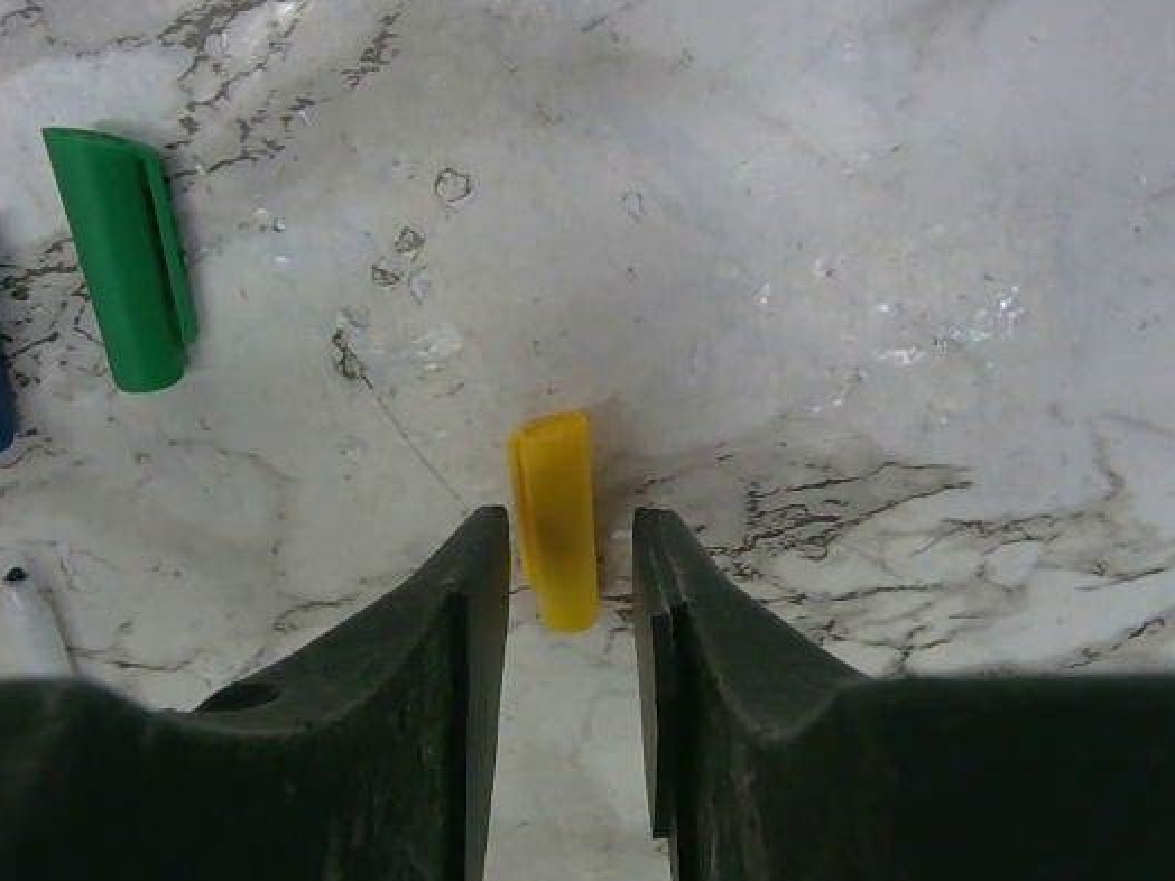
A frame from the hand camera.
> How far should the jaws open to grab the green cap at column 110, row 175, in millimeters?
14
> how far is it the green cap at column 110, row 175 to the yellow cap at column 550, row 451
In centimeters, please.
7.9
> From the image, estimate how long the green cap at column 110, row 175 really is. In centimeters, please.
4.1
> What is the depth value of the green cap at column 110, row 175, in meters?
0.131
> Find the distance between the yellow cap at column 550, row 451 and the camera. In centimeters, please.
14.9
